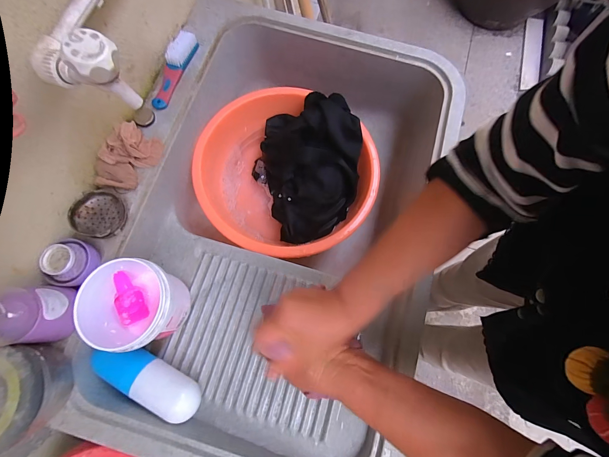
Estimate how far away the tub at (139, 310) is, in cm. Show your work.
Edges: (74, 305), (191, 305)
Real size ≈ 18.1 cm
Size in the image = 191 − 74 = 117 px
Focal length ≈ 290 px
Distance = focal length × real size / size in the image = 290 × 18.1 / 117 = 44.9 cm
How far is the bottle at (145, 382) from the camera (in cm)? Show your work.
Edges: (94, 350), (194, 414)
Real size ≈ 18.1 cm
Size in the image = √((194 − 94)² + (414 − 350)²) = 119 px
Distance = focal length × real size / size in the image = 290 × 18.1 / 119 = 44.1 cm
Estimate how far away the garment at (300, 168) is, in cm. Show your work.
Edges: (307, 94), (307, 243)
Real size ≈ 30.7 cm
Size in the image = 243 − 94 = 149 px
Distance = focal length × real size / size in the image = 290 × 30.7 / 149 = 59.8 cm
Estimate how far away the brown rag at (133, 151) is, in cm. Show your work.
Edges: (137, 126), (96, 185)
Real size ≈ 11.9 cm
Size in the image = √((137 − 96)² + (185 − 126)²) = 72 px
Distance = focal length × real size / size in the image = 290 × 11.9 / 72 = 47.9 cm
